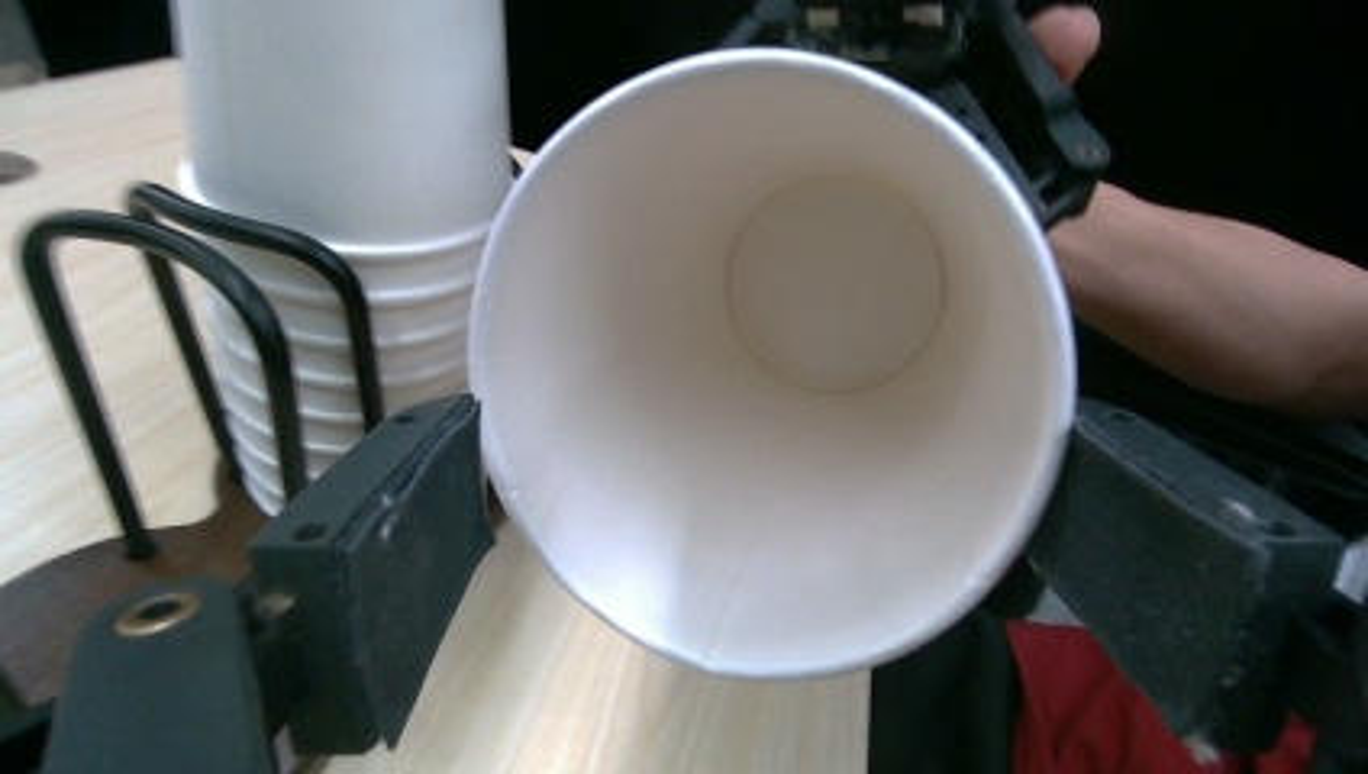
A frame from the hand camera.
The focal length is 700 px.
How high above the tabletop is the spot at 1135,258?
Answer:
about 4.8 inches
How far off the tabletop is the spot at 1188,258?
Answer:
about 5.0 inches
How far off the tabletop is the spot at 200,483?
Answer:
about 0.0 inches
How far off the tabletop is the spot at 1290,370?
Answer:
about 3.6 inches
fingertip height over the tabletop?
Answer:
about 5.9 inches
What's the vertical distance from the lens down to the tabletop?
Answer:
about 8.7 inches
